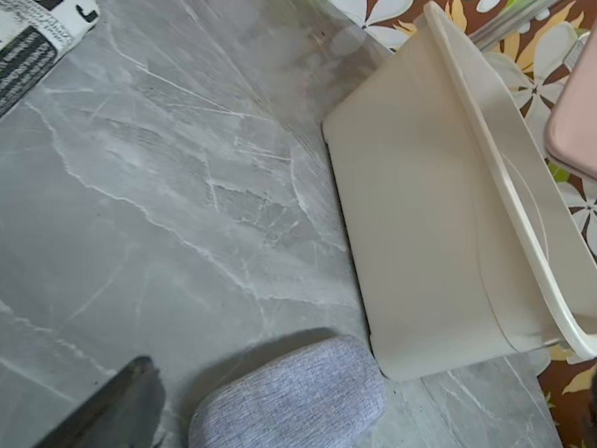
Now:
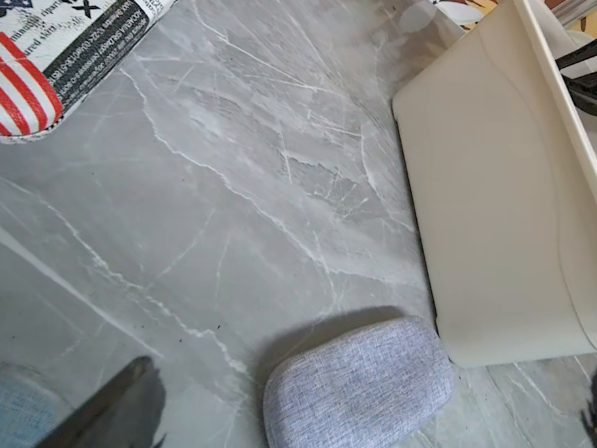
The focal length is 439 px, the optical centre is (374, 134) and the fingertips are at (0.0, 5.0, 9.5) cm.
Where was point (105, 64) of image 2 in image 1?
[7, 99]
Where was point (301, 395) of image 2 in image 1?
[227, 425]
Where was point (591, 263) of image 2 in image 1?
[506, 269]
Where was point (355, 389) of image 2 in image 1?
[285, 413]
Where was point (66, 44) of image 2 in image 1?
out of view
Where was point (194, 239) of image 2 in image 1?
[110, 276]
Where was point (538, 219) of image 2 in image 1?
[459, 231]
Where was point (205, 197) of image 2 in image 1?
[123, 231]
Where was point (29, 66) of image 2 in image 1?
out of view
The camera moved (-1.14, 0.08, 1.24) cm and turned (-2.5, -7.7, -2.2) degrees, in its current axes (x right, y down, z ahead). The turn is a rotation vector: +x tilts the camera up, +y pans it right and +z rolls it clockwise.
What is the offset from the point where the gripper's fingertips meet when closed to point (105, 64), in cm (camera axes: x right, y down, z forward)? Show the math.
Match in image 1: (7, 99)
Lens distortion: small
Corrected for the turn = (7, 99) rotated by (2.5, 7.7, 2.2) degrees = (98, 72)
Disparity in y = 72 - 64 = 8 px, too small to triangulate
Depth ≈ 22.0 cm
Right of the camera ≈ -13.5 cm
Down from the camera ≈ -3.3 cm
Offset = (right, down, depth) - fingertips = (-13.5, -3.3, 22.0) - (0.0, 5.0, 9.5) = (-13.5, -8.3, 12.5) cm
Would closing now pinch that exact spot? no
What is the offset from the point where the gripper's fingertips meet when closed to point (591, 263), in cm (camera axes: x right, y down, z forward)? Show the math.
Match in image 1: (506, 269)
Lens distortion: small
Corrected for the turn = (506, 269) rotated by (2.5, 7.7, 2.2) degrees = (566, 261)
Disparity in x = 566 - 591 = -25 px
Pixels from centre = 566 - 374 = 192 px
Depth = (focal length * move right - pixels from centre * move ahead) / disparity = (439 * (-1.14) - 192 * 1.24) / (-25) = (-500.46 - 238.08) / (-25) = -738.54 / (-25) = 29.5 cm
Right of the camera ≈ 14.6 cm
Down from the camera ≈ 8.1 cm
Offset = (right, down, depth) - fingertips = (14.6, 8.1, 29.5) - (0.0, 5.0, 9.5) = (14.6, 3.1, 20.0) cm
Would closing now pinch that exact spot? no
